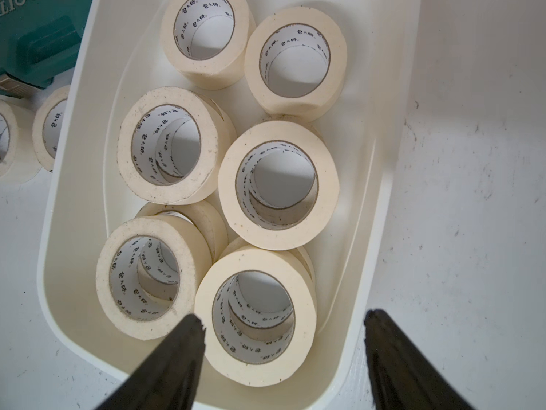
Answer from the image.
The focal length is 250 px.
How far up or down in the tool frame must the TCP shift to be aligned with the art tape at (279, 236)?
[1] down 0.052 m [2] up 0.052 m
1
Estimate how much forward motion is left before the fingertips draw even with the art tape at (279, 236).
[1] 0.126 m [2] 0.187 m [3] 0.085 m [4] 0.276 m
1
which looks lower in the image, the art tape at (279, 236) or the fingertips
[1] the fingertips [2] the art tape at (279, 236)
1
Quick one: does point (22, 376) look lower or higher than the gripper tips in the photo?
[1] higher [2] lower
2
